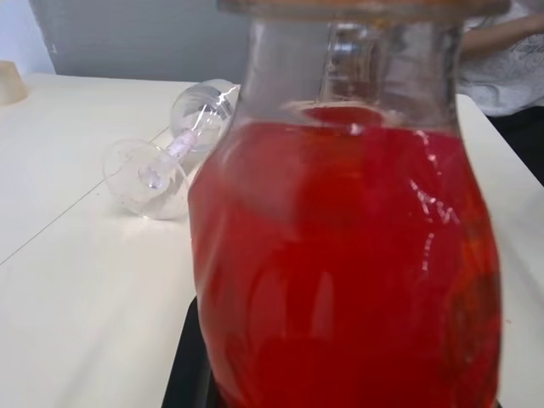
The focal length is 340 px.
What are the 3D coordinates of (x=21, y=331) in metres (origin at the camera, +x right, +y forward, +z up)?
(-0.138, 0.181, -0.070)

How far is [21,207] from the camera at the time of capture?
27.7cm

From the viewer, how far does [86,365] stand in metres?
0.17

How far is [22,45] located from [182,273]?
650 millimetres

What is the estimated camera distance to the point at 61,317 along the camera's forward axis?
0.19m

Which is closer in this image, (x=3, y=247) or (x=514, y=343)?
(x=514, y=343)

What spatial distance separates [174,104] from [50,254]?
0.16 meters

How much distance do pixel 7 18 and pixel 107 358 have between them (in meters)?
0.68

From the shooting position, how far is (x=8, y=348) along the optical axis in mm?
173

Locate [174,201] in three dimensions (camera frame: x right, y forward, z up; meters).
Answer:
(-0.074, 0.255, 0.003)

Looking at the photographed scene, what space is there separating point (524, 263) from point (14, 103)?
0.66m

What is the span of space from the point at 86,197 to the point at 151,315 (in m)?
0.15

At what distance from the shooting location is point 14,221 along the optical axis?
263 mm

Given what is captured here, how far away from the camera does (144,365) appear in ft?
0.54

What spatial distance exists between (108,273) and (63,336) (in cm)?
4.7

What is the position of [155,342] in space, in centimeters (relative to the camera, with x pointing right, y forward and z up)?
(-6.1, 17.5, -7.2)

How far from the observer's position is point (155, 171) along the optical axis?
24.4 cm

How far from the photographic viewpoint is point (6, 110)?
479mm

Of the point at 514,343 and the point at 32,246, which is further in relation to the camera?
the point at 32,246

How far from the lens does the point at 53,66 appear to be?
657 mm

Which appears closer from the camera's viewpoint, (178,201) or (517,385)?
(517,385)
